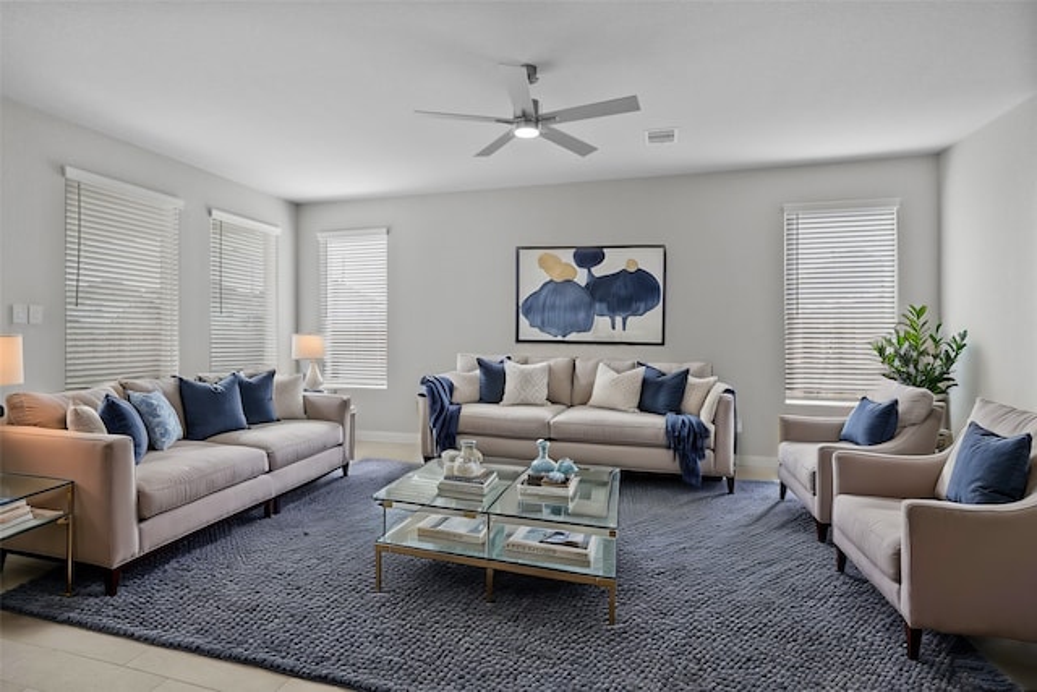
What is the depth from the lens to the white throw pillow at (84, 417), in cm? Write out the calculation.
Edges: (65, 422), (103, 422)
Actual size across the line of sight ≈ 19.5 cm
Apparent size = 103 − 65 = 38 px
Focal length ≈ 550 px
Depth = focal length × actual size / apparent size = 550 × 19.5 / 38 = 282.2 cm
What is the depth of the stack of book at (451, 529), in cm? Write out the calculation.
Edges: (417, 525), (486, 532)
Actual size across the line of sight ≈ 33.9 cm
Apparent size = √((486 − 417)² + (532 − 525)²) = 69 px
Depth = focal length × actual size / apparent size = 550 × 33.9 / 69 = 270.2 cm
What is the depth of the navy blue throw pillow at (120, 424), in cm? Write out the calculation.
Edges: (102, 399), (147, 450)
Actual size across the line of sight ≈ 37.5 cm
Apparent size = √((147 − 102)² + (450 − 399)²) = 68 px
Depth = focal length × actual size / apparent size = 550 × 37.5 / 68 = 303.3 cm
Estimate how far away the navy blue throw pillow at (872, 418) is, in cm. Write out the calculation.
Edges: (841, 429), (897, 429)
Actual size across the line of sight ≈ 34.0 cm
Apparent size = 897 − 841 = 56 px
Depth = focal length × actual size / apparent size = 550 × 34.0 / 56 = 333.9 cm
